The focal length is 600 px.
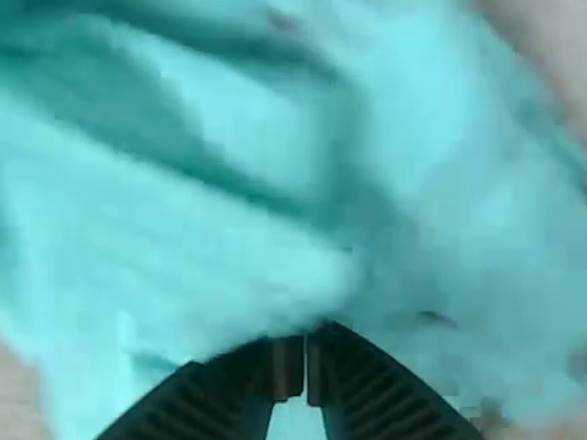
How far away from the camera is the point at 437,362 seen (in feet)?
0.47

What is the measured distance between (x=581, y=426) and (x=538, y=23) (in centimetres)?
10.6

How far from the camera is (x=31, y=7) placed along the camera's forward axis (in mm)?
116

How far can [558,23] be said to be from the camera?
11.2cm

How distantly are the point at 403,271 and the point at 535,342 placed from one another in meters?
0.04

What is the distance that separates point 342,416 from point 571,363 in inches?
2.85

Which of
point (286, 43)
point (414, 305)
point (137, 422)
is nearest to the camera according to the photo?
point (137, 422)

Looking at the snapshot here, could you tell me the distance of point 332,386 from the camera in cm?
11.0

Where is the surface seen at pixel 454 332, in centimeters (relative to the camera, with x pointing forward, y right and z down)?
(13.8, 3.8, 2.7)

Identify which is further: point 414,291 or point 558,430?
point 558,430

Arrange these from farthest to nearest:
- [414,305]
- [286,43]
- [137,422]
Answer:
[414,305] > [286,43] > [137,422]

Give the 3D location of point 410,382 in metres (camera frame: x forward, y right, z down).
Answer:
(0.105, 0.021, 0.029)

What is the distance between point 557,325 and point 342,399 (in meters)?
0.06

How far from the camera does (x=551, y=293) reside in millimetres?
131

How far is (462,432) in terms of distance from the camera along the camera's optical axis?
91mm

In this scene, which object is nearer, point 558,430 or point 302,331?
point 302,331

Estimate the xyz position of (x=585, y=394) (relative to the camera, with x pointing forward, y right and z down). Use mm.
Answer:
(149, 75, 45)

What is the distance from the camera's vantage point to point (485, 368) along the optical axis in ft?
0.47

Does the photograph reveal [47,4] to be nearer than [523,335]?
Yes

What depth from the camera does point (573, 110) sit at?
0.12 m

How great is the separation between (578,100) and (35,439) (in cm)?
16.5

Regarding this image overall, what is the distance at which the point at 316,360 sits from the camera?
0.395 feet

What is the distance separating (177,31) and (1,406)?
0.380ft
